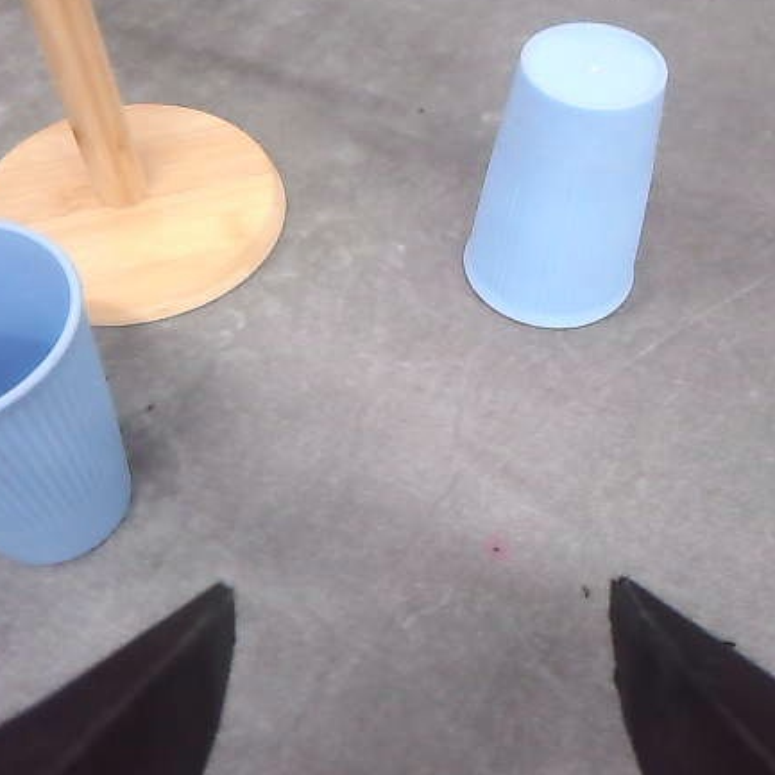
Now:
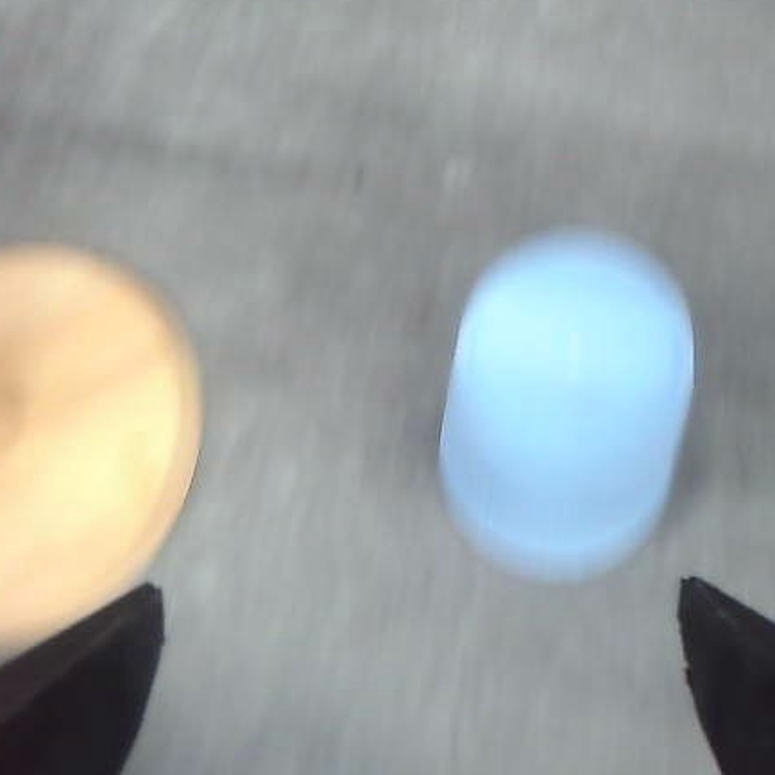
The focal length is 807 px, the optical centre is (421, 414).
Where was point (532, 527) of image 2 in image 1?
[541, 235]
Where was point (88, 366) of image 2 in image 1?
[207, 167]
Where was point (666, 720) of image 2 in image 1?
[623, 423]
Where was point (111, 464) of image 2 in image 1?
[215, 222]
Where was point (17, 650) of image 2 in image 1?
[105, 337]
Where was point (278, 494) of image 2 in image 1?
[336, 267]
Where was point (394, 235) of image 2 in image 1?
[441, 139]
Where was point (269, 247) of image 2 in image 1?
[349, 135]
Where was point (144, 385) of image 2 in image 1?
[248, 183]
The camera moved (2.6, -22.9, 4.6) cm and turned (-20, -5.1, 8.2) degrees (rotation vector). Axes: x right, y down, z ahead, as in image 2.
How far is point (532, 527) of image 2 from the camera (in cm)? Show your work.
Match in image 1: (541, 235)
Lens distortion: small
With the camera's turn undone = (541, 235) rotated by (20, 5.1, -8.2) degrees = (587, -132)
Shift in y = -132 − 527 = -659 px
Pixels from centre = -132 − 414 = -546 px
Depth = (focal length × move down − pixels from centre × move ahead) ÷ shift = (807 × (-22.9) − (-546) × 4.6) ÷ (-659) = (-18480.3 − (-2511.6)) ÷ (-659) = -15968.7 ÷ (-659) = 24.2 cm
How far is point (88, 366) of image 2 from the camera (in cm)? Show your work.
Match in image 1: (207, 167)
Lens distortion: small
With the camera's turn undone = (207, 167) rotated by (20, 5.1, -8.2) degrees = (190, -145)
Shift in y = -145 − 366 = -511 px
Pixels from centre = -145 − 414 = -559 px
Depth = (focal length × move down − pixels from centre × move ahead) ÷ shift = (807 × (-22.9) − (-559) × 4.6) ÷ (-511) = (-18480.3 − (-2571.4)) ÷ (-511) = -15908.9 ÷ (-511) = 31.1 cm
